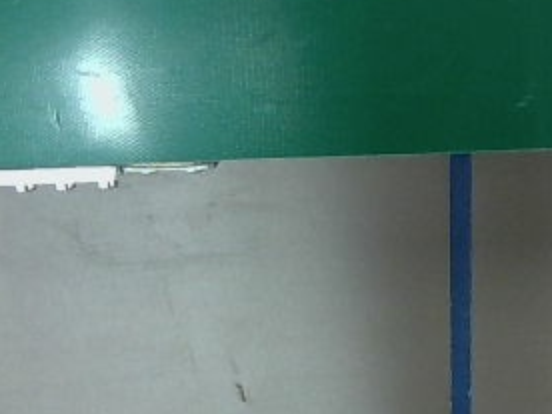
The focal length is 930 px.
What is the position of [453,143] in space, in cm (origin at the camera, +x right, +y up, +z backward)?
(6.4, 2.3, -33.2)

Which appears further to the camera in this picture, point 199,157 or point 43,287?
point 43,287

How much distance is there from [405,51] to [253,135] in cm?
6.2

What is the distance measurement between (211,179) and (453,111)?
0.413 feet

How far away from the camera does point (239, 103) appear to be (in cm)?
33.4

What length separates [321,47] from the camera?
1.078 ft

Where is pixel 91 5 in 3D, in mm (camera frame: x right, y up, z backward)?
(-62, 69, -331)

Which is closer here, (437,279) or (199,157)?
(199,157)

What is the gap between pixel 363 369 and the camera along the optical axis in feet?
1.418

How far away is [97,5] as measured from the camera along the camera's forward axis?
0.331 metres

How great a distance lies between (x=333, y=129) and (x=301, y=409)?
6.38 inches

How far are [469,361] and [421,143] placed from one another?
0.141 meters

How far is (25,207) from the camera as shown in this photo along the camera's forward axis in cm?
42.1

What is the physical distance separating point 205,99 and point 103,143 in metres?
0.039

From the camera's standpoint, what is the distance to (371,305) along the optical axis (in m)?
0.424

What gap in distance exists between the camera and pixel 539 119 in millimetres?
329

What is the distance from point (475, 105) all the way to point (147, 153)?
11.9 cm

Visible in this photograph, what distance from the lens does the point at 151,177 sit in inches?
16.33

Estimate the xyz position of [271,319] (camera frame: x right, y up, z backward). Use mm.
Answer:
(-2, -51, -428)

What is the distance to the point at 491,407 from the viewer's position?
0.434 m
